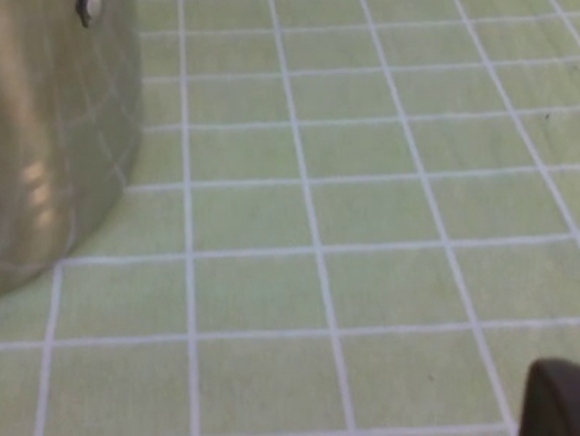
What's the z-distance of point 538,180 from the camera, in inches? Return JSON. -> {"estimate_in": 15.2}
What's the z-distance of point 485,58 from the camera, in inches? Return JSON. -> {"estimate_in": 17.6}
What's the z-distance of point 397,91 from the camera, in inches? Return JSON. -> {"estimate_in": 16.7}
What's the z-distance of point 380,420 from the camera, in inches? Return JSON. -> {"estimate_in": 11.8}
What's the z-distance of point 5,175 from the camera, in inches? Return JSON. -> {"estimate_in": 11.3}
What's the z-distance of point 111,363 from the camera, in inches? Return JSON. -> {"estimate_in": 12.0}
